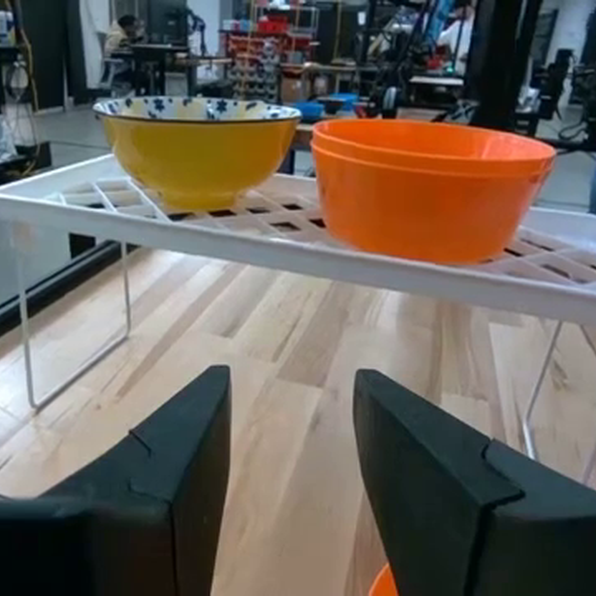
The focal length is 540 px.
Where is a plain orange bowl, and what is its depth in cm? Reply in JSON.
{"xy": [409, 214], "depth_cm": 24.3}
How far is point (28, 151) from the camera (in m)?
3.65
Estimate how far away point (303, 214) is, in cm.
34.2
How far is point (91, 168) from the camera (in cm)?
38.5
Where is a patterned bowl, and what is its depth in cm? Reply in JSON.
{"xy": [201, 146], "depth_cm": 27.7}
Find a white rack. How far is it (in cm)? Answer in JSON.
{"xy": [583, 273], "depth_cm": 26.2}
